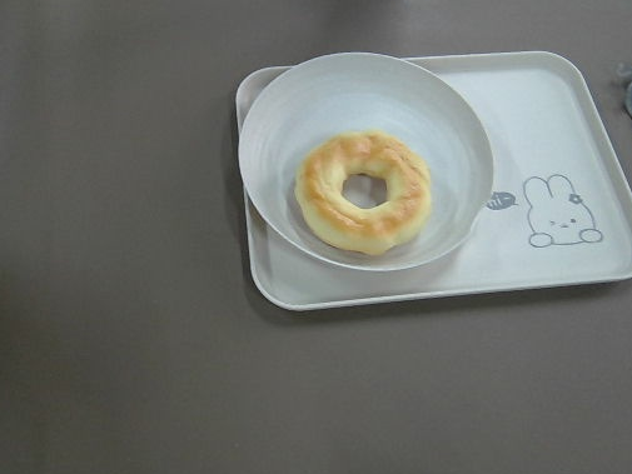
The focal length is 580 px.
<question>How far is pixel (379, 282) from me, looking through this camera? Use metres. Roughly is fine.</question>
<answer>~0.43 metres.</answer>
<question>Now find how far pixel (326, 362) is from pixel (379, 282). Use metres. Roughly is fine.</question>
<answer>~0.07 metres.</answer>
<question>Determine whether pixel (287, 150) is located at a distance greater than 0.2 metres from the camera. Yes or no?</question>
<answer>Yes.</answer>
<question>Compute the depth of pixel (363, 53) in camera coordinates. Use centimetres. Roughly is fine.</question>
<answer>~50 centimetres.</answer>
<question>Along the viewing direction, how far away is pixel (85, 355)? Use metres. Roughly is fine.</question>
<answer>~0.40 metres.</answer>
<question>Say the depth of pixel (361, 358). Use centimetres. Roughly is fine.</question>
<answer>~41 centimetres.</answer>
